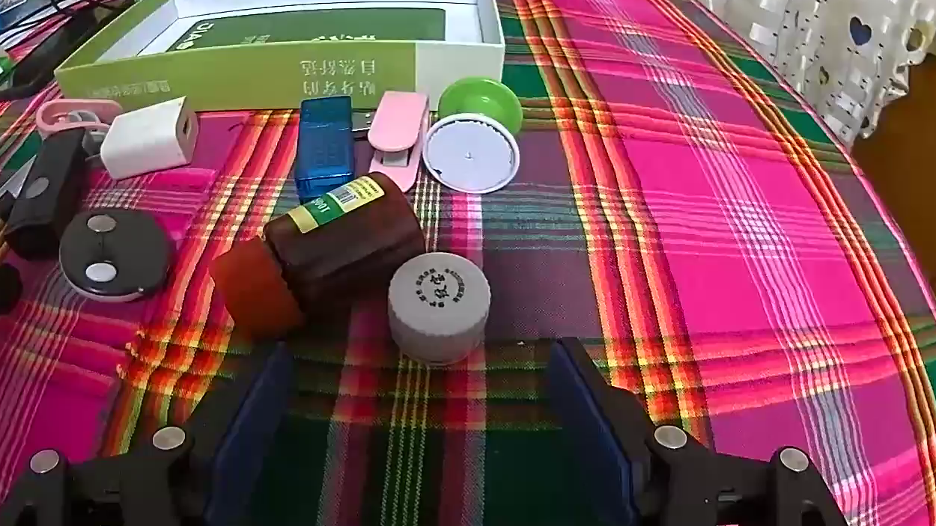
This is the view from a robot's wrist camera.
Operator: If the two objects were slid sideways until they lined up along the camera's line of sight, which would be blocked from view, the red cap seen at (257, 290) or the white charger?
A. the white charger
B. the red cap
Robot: A.
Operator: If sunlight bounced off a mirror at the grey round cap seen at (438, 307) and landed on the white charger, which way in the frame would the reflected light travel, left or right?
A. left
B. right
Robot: A.
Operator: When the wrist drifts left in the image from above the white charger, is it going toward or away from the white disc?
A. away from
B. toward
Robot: A.
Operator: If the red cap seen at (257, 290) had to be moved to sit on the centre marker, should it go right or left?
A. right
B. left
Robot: A.
